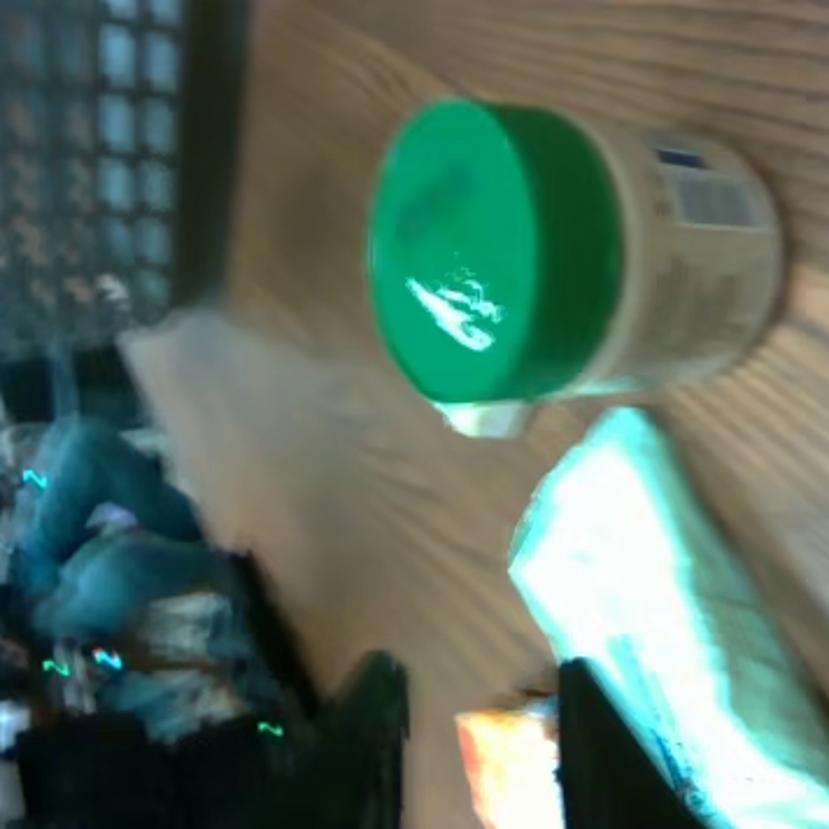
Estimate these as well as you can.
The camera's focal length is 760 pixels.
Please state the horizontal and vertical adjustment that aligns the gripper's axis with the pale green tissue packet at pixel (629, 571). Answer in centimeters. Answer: right 3.6 centimeters / down 5.8 centimeters
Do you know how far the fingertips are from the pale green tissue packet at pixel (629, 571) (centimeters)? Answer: 12.6 centimeters
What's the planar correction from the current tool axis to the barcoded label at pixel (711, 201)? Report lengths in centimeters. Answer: right 4.6 centimeters / up 4.5 centimeters
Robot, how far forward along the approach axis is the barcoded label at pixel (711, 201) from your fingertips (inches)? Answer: 4.0 inches
